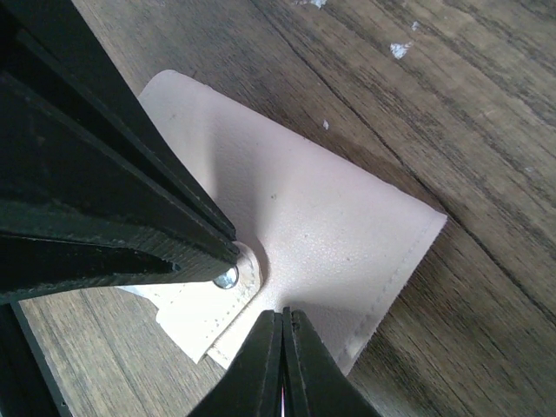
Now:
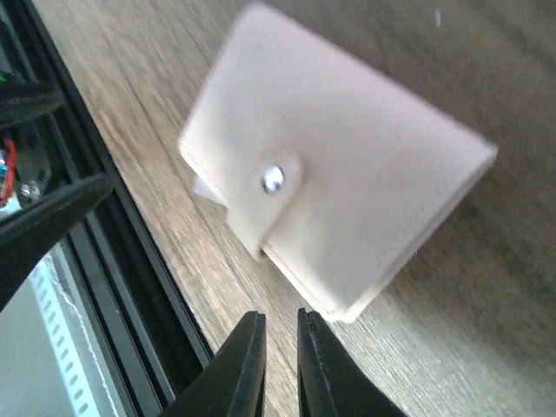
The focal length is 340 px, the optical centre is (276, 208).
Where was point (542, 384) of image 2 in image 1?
out of view
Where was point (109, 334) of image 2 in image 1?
out of view
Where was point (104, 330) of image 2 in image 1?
out of view
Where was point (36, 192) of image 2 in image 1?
out of view
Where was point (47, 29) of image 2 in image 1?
out of view
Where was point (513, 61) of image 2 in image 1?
[392, 178]
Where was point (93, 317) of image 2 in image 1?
out of view
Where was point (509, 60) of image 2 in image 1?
[389, 176]
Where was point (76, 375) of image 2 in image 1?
out of view
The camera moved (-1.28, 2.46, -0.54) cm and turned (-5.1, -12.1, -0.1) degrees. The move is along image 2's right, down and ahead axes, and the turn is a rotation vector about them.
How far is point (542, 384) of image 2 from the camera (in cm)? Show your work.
Match in image 1: out of view, so can't triangulate
Depth ≈ 9.6 cm
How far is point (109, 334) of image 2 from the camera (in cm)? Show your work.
Match in image 1: out of view, so can't triangulate
Depth ≈ 23.2 cm
